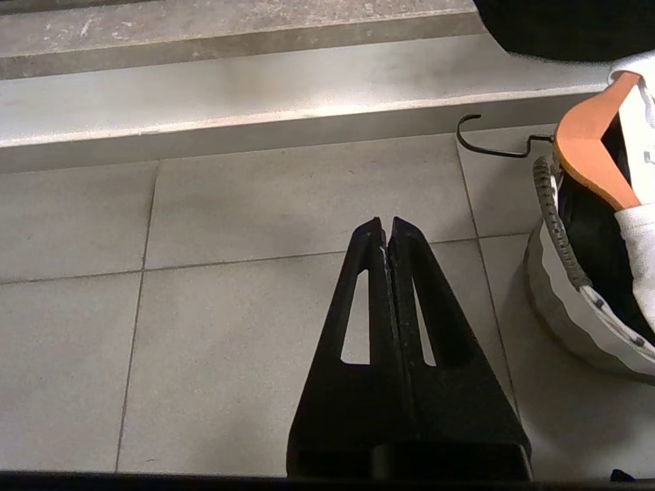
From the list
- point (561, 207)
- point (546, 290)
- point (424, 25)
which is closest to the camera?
point (561, 207)

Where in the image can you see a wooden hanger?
(591, 157)

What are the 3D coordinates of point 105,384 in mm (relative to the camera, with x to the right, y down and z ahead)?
(-346, 218, 707)

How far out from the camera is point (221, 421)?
0.669m

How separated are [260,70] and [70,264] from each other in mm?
476

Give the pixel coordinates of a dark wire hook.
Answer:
(494,152)

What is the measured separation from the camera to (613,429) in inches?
24.01

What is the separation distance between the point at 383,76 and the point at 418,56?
0.212 ft

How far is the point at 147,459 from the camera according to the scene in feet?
2.150

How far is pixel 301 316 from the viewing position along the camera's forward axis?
729 mm

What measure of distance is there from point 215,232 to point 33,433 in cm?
41.2

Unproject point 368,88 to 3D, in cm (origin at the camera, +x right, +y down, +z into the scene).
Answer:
(7.3, -27.3, 77.2)

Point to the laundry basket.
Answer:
[554, 320]

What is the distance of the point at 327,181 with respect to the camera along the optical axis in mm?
842

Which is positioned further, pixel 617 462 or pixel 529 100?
pixel 529 100

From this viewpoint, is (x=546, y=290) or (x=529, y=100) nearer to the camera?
(x=546, y=290)

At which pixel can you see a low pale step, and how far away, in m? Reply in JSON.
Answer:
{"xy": [182, 102], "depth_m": 0.778}

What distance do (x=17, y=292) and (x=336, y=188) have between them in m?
0.587

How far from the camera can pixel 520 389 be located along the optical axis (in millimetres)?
648

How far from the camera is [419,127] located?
0.854 m

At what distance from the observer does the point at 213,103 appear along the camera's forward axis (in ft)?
2.564
